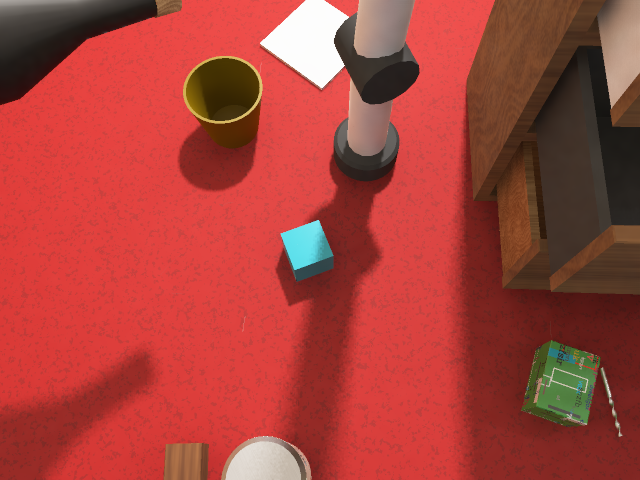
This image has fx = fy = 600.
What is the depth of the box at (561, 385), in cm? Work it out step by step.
True size ≈ 7.1 cm
Edge pixels: (553, 421), (570, 347)
Apparent size = sqrt((570 - 553)^2 + (421 - 347)^2) = 76 px
Distance = focal length * true size / apparent size = 600 * 7.1 / 76 = 56.1 cm
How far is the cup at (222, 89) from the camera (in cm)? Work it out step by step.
True size ≈ 9.6 cm
Edge pixels: (201, 62), (256, 133)
Apparent size = sqrt((256 - 201)^2 + (133 - 62)^2) = 90 px
Distance = focal length * true size / apparent size = 600 * 9.6 / 90 = 64.0 cm
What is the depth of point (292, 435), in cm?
58.5
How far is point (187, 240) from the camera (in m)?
0.657
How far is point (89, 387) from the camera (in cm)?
60.4
